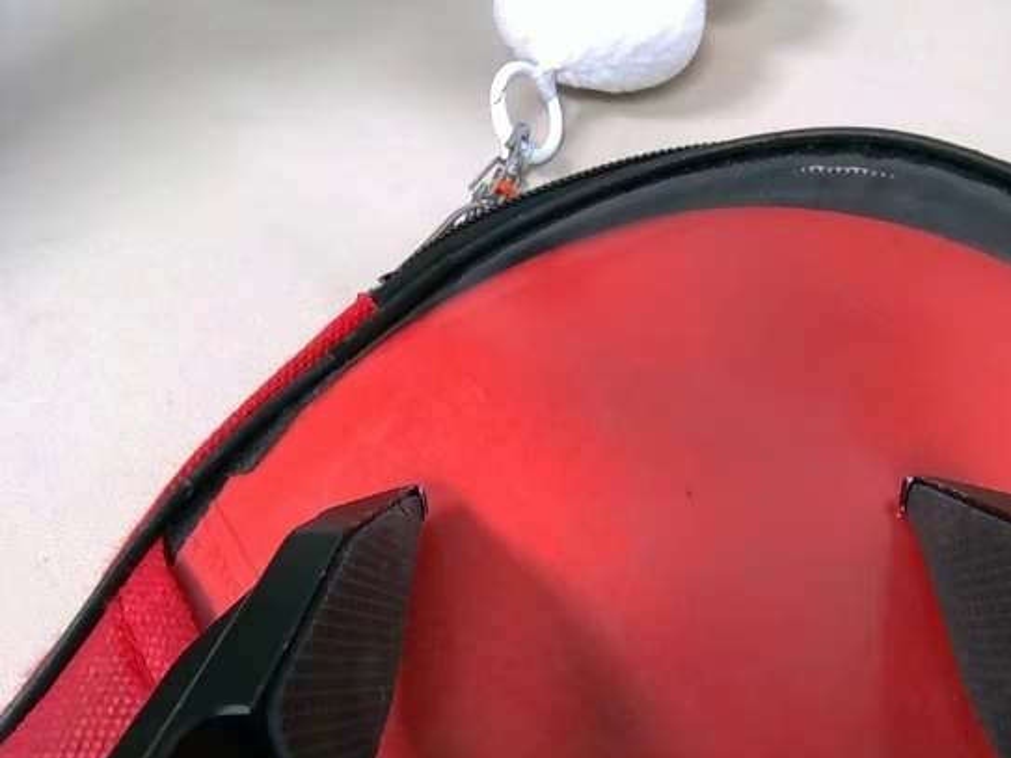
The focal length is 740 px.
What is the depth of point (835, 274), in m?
0.118
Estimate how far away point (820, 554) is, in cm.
10.0
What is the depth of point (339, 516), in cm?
8.5
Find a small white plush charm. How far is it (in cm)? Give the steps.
Position in the image: (593, 45)
Edge pixels: (509, 46), (697, 46)
Size in the image = 697 - 509 = 188 px
True size: about 4.1 cm
Depth = focal length * true size / size in the image = 740 * 4.1 / 188 = 16.1 cm
